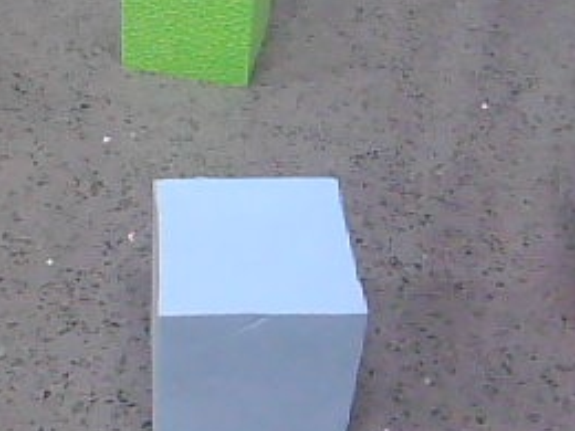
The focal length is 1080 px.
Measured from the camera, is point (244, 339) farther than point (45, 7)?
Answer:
No
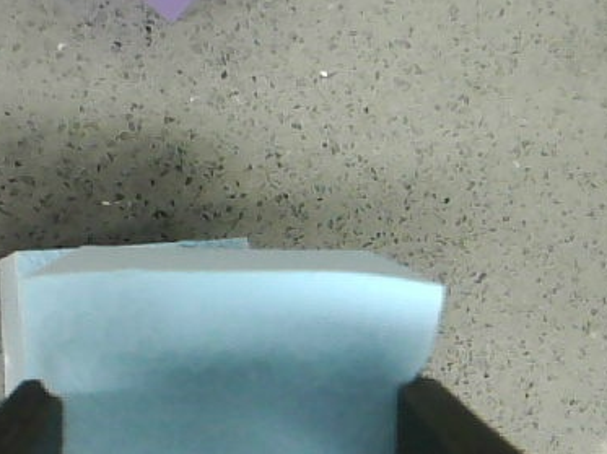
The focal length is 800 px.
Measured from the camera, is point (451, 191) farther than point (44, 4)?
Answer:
Yes
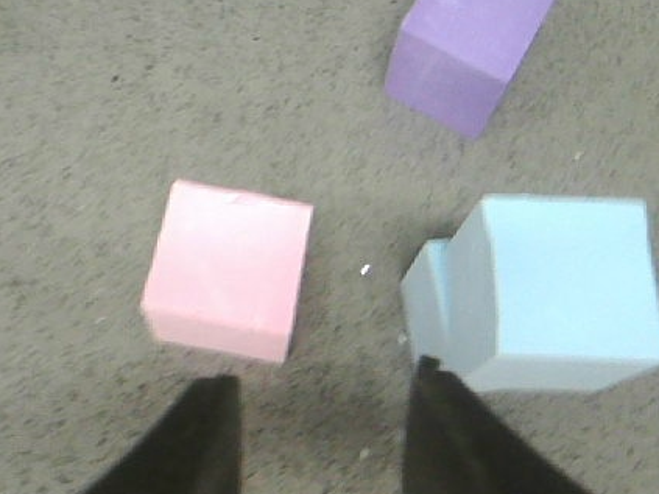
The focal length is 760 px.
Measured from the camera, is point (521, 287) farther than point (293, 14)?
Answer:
No
